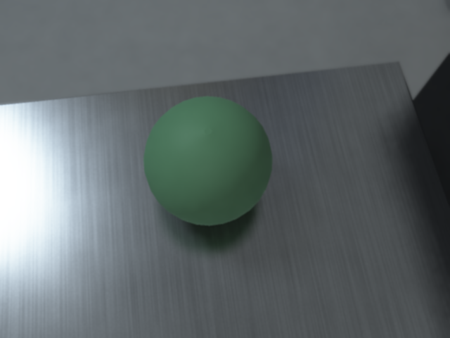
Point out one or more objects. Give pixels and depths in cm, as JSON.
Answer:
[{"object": "ball", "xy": [207, 160], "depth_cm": 17.6}]

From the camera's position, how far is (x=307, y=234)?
22.2 cm

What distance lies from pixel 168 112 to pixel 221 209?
1.84 inches

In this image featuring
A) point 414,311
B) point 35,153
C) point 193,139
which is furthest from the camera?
point 35,153

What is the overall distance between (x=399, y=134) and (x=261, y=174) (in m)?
0.099

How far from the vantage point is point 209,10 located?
1427mm

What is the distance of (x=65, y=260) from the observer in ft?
0.700

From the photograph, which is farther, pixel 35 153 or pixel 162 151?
pixel 35 153

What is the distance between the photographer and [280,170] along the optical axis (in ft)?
0.770

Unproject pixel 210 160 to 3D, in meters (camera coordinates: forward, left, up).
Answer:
(0.176, 0.006, 0.003)

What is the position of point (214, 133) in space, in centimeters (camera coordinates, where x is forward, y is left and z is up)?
(17.8, 0.4, 1.4)

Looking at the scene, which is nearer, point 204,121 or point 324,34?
point 204,121

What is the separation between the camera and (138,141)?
23.9 cm

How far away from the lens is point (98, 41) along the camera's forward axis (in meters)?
1.367

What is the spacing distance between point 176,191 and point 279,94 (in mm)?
100

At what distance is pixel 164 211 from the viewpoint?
22.4 centimetres

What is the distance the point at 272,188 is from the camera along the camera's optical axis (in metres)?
0.231

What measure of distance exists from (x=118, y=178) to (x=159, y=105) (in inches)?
1.82
